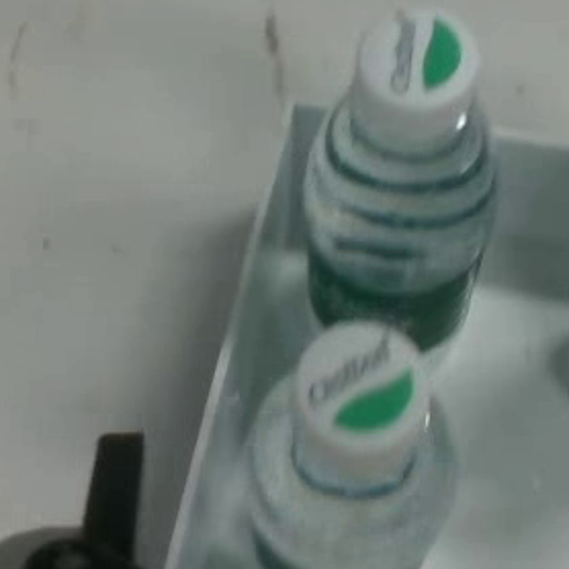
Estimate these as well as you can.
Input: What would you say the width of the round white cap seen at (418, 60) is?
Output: 3.0 centimeters
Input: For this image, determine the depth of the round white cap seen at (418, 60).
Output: 32.5 centimeters
